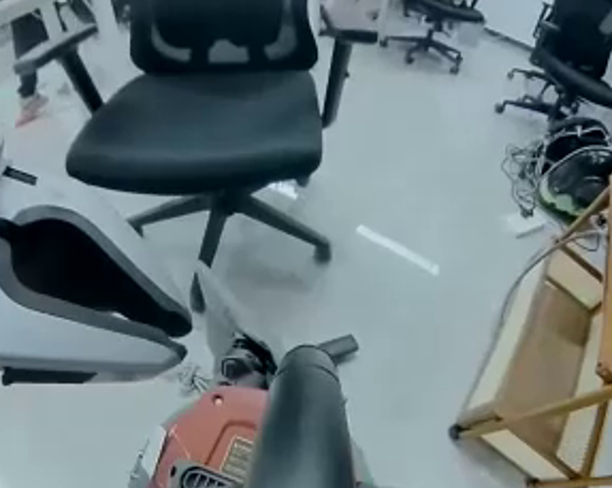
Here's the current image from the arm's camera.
Query: What's the distance from my viewpoint to the red vacuum at (201, 442)?
(A) 18.6 inches
(B) 10.1 inches
Result: (B)
Query: Pixel (160, 303) and pixel (256, 333): which is further from the camera?
(A) pixel (160, 303)
(B) pixel (256, 333)
Result: (B)
Query: Guess how far pixel (233, 444) is from the lens.
(A) 6.2 inches
(B) 10.2 inches
(C) 16.6 inches
Result: (B)
Query: How far does the camera sit from pixel (453, 235)?
(A) 42.9 inches
(B) 23.4 inches
Result: (A)
Query: distance camera pixel (88, 393)
(A) 13.3 inches
(B) 25.9 inches
Result: (B)
Query: Given 1 inch, is pixel (28, 361) nearer the camera than that?
(A) No
(B) Yes
Result: (A)
Query: Tell me the distance from the camera to pixel (259, 405).
(A) 5.3 inches
(B) 11.2 inches
Result: (B)
